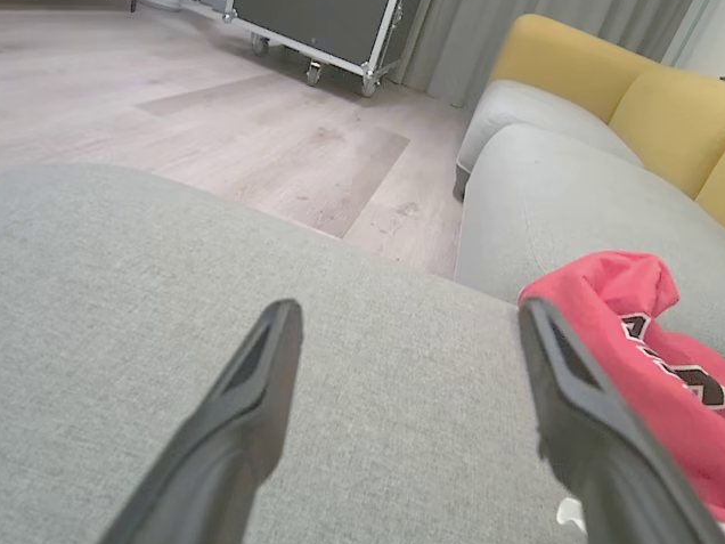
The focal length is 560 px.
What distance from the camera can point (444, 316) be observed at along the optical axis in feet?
1.233

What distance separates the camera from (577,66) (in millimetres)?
2548

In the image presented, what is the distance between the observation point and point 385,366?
0.303 meters

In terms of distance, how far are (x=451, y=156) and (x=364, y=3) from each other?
2.495 feet

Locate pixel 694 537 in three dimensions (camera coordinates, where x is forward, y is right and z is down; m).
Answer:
(0.068, 0.043, 0.035)

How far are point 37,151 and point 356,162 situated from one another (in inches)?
36.51

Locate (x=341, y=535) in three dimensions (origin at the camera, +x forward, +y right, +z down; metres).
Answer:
(0.205, -0.007, 0.097)

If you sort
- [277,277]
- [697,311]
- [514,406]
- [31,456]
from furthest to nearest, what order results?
1. [697,311]
2. [277,277]
3. [514,406]
4. [31,456]

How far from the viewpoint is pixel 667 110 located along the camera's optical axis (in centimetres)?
192.5

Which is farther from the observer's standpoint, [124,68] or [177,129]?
[124,68]

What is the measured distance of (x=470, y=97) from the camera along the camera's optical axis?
3484 millimetres

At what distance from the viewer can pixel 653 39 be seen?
318.1 cm

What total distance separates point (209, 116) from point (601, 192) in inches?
48.20

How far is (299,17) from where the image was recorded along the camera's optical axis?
2.468 meters

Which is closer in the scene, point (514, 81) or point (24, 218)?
point (24, 218)

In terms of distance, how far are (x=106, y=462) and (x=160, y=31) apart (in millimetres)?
2680

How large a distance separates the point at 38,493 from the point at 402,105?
2.906 meters

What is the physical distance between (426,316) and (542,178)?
71.0 centimetres

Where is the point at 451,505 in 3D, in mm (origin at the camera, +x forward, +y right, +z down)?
(230, 38, 98)

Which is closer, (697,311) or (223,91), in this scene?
(697,311)

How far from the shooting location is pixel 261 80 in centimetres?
236.7

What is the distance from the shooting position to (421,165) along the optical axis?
2.066m

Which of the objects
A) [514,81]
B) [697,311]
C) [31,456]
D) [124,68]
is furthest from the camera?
[514,81]
